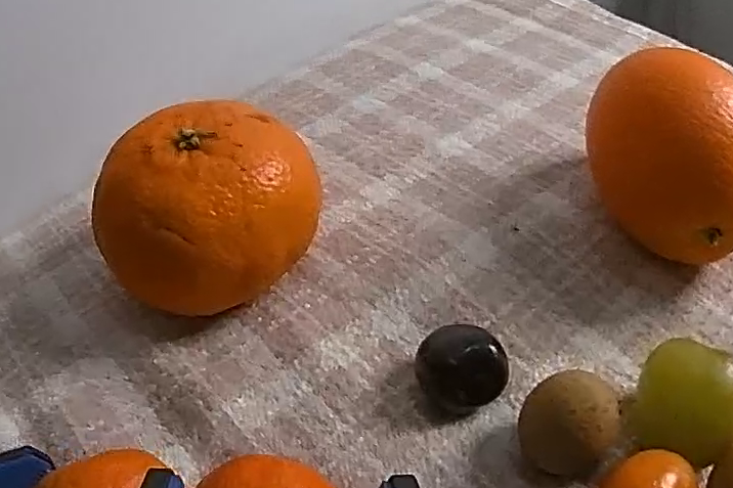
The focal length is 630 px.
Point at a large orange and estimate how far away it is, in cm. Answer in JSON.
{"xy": [209, 190], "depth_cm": 16.7}
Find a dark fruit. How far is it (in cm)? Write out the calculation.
Location: (460, 361)
Endpoints: (420, 387), (502, 346)
Apparent size = √((502 − 420)² + (387 − 346)²) = 92 px
Actual size ≈ 2.4 cm
Depth = focal length × actual size / apparent size = 630 × 2.4 / 92 = 16.4 cm
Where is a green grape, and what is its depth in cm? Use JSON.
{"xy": [692, 402], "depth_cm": 12.6}
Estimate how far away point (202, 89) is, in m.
0.301
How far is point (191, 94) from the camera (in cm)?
30.0
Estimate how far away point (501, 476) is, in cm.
14.7
